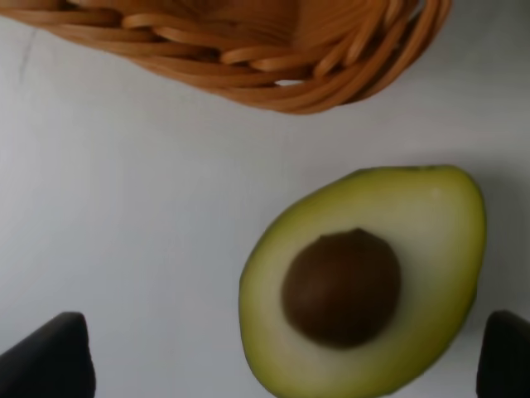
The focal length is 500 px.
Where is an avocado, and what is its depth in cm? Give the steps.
Pixel: (358, 283)
Edges: (240, 281), (476, 281)
Span in pixels = 476 - 240 = 236 px
Real span: about 7.4 cm
Depth = focal length * real span / span in pixels = 500 * 7.4 / 236 = 15.7 cm
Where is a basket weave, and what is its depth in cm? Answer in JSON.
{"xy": [282, 55], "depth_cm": 11.6}
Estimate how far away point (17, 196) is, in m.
0.21
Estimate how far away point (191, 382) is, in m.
0.21
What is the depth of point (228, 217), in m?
0.20
